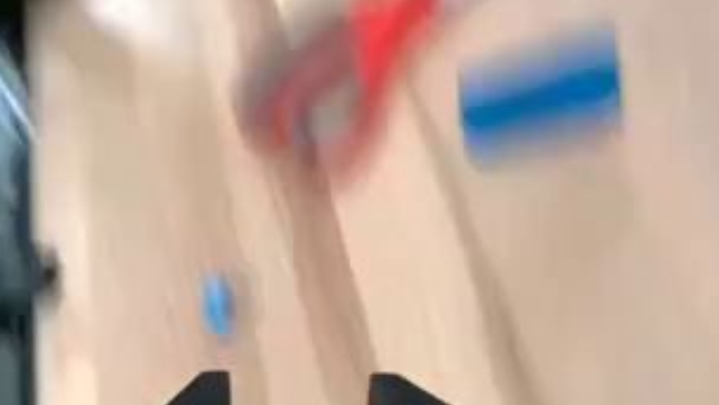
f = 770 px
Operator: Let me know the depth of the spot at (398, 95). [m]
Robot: About 0.303 m from the camera.
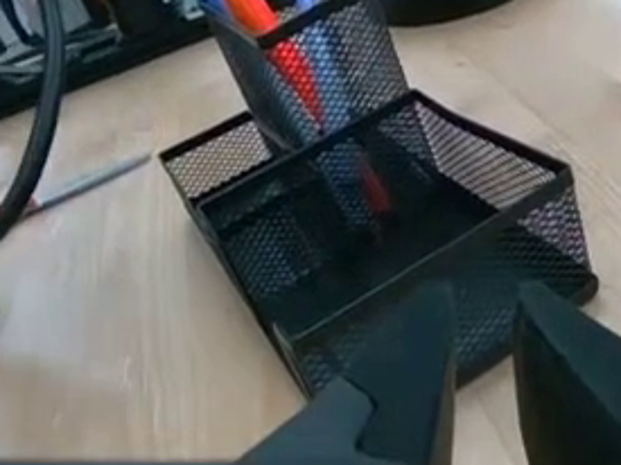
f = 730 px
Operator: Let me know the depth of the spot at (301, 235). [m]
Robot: About 0.321 m from the camera.
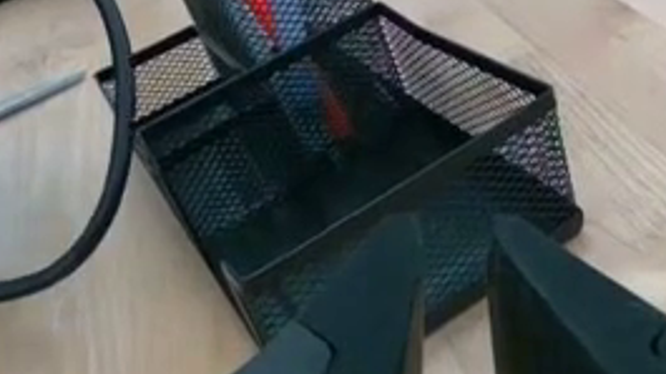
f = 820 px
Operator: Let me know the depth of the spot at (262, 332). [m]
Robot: About 0.217 m from the camera.
